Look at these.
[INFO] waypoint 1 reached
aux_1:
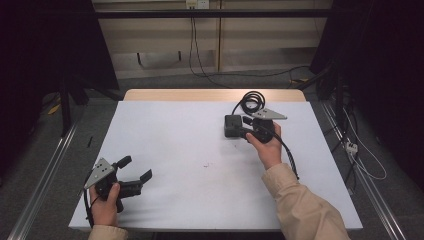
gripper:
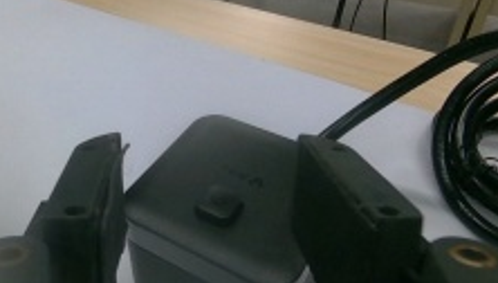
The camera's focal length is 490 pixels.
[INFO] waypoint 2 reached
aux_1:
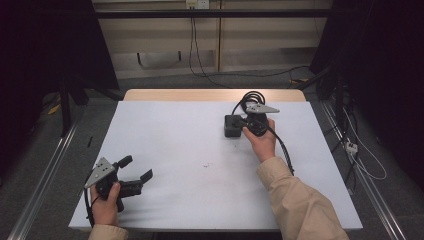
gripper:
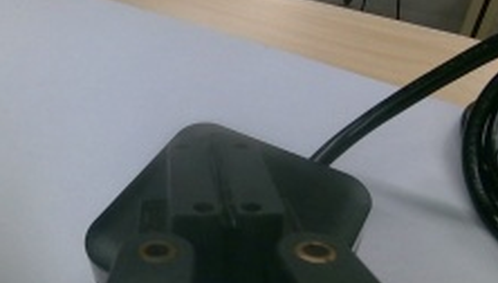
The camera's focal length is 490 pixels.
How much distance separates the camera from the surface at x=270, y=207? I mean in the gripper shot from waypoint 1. 151 mm
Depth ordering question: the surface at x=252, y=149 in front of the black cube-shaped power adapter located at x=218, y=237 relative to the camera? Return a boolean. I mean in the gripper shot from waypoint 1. false
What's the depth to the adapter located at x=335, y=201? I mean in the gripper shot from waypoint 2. 133 mm
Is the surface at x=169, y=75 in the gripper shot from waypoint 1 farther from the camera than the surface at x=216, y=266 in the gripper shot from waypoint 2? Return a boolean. true
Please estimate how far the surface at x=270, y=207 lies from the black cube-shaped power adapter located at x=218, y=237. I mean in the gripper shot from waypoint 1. 19 mm
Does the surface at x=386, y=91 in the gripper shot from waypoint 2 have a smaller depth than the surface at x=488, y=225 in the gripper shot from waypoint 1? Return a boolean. false
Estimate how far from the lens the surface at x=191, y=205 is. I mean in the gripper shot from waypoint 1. 149 mm
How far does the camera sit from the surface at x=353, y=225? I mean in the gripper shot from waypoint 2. 118 mm
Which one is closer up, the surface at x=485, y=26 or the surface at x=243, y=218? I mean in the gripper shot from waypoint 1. the surface at x=243, y=218
